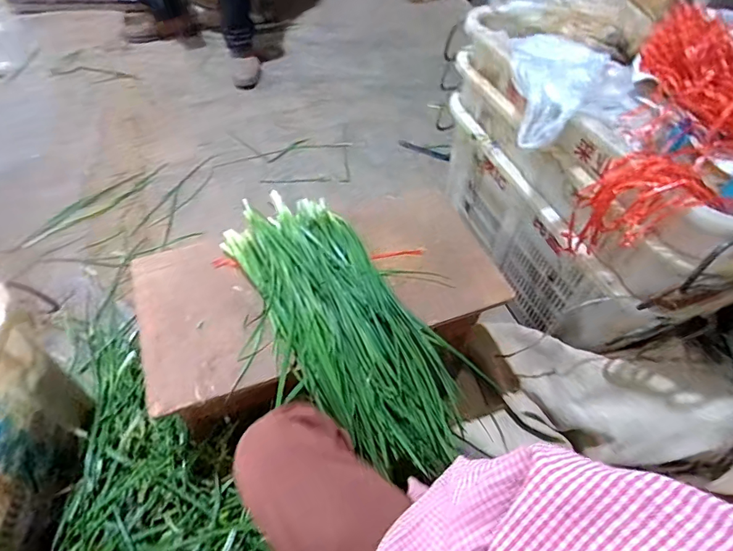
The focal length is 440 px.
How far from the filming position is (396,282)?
0.749 meters

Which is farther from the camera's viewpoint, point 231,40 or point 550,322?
point 231,40

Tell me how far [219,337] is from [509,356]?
59.4 cm

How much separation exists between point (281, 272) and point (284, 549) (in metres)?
0.370

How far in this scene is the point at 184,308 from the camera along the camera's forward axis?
2.292 ft

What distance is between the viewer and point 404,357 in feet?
2.084

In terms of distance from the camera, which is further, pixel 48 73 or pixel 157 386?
pixel 48 73

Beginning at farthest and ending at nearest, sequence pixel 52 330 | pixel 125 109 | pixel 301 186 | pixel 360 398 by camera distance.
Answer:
pixel 125 109
pixel 301 186
pixel 52 330
pixel 360 398

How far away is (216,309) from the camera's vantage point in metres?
0.696

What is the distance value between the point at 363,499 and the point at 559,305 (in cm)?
60.6

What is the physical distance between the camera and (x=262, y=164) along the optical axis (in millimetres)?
1347

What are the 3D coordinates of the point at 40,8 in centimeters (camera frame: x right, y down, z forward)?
(-130.3, -106.4, 175.7)

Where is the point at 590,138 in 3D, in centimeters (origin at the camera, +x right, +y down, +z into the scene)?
(33.5, -20.4, 65.6)

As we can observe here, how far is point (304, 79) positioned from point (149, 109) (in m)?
0.535

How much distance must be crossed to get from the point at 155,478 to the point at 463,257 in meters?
0.618

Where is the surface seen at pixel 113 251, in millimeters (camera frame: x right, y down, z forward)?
(-638, -60, 1108)

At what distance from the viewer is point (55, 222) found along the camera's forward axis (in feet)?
3.696

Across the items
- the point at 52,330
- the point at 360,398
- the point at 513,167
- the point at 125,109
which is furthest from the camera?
the point at 125,109

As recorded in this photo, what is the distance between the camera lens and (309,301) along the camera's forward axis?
0.639 m

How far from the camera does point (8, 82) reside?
1455 millimetres

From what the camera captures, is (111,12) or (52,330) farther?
(111,12)

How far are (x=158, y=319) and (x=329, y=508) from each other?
17.01 inches

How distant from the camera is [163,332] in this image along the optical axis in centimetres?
67.7
